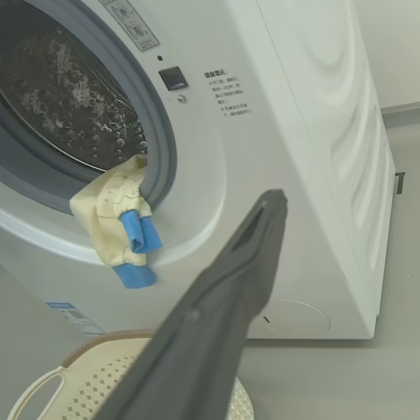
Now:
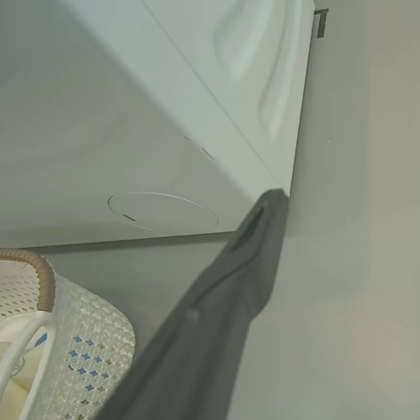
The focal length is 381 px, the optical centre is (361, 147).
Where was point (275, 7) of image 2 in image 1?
[377, 176]
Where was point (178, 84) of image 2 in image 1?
[338, 230]
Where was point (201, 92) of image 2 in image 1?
[345, 235]
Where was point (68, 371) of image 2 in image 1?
out of view
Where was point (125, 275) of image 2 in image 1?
[245, 368]
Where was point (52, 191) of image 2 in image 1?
hidden
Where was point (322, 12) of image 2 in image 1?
[400, 174]
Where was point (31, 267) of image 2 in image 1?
hidden
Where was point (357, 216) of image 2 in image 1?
out of view
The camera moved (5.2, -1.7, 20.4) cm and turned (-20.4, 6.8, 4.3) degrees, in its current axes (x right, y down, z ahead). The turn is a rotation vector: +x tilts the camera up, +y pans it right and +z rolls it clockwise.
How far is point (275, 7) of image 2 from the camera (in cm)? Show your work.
In image 1: (377, 176)
Lens distortion: small
Corrected for the turn = (377, 176) rotated by (20.4, -6.8, -4.3) degrees = (328, 38)
Shift in x = 328 - 275 = 53 px
Pixels from centre = 328 - 361 = -33 px
Depth = (focal length · move right - pixels from centre · move ahead) / shift = (381 · 5.2 - (-33) · 20.4) / 53 = (1981.2 - (-673.2)) / 53 = 2654.4 / 53 = 50.1 cm
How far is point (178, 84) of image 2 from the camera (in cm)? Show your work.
In image 1: (338, 230)
Lens distortion: small
Corrected for the turn = (338, 230) rotated by (20.4, -6.8, -4.3) degrees = (293, 96)
Shift in x = 293 - 178 = 115 px
Pixels from centre = 293 - 361 = -68 px
Depth = (focal length · move right - pixels from centre · move ahead) / shift = (381 · 5.2 - (-68) · 20.4) / 115 = (1981.2 - (-1387.2)) / 115 = 3368.4 / 115 = 29.3 cm
